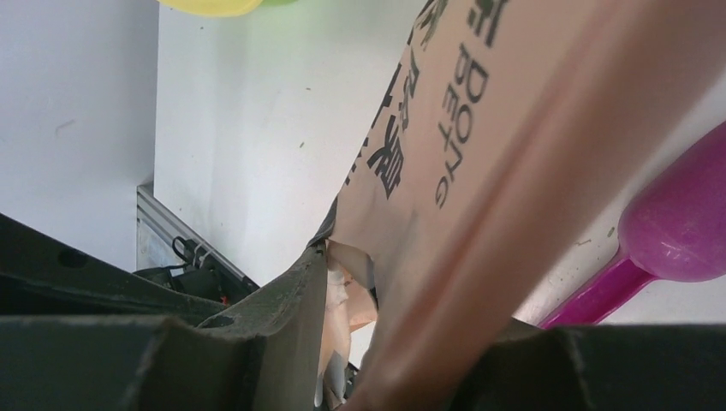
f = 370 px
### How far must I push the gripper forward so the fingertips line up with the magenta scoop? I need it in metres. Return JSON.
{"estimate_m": 0.037}

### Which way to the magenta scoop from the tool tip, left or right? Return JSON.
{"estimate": "right"}

